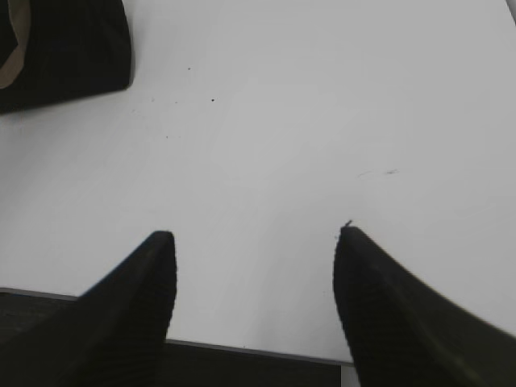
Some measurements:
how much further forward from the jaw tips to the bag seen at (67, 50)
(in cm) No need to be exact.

The bag seen at (67, 50): 36 cm.

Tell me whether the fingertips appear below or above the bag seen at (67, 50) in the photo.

In the photo, the fingertips are below the bag seen at (67, 50).

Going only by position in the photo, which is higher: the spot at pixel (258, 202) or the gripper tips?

In the photo, the spot at pixel (258, 202) appears higher than the gripper tips.

